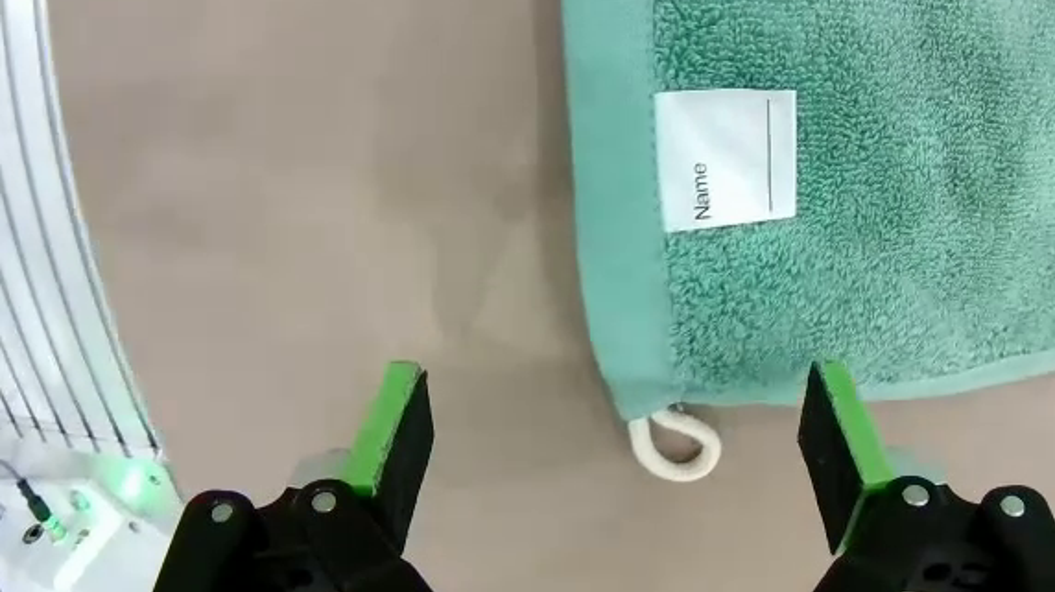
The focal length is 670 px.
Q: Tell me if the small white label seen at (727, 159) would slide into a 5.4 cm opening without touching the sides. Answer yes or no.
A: Yes
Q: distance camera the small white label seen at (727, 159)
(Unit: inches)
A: 5.9 in
